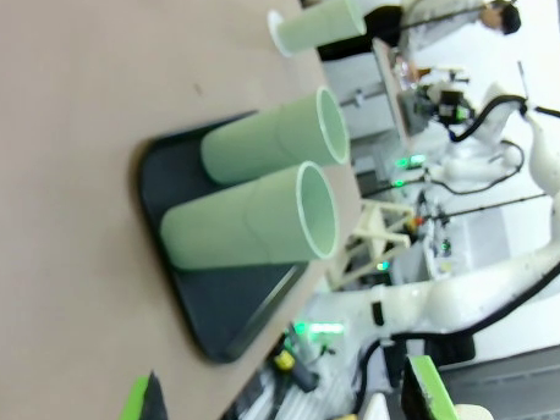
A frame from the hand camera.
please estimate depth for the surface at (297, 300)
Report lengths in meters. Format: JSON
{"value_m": 0.680}
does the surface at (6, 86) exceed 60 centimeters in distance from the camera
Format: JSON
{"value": false}
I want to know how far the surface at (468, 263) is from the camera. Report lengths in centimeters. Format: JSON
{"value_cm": 234.8}
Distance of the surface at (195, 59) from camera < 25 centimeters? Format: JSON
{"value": false}
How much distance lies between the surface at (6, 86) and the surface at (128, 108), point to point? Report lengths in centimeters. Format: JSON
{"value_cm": 14.4}
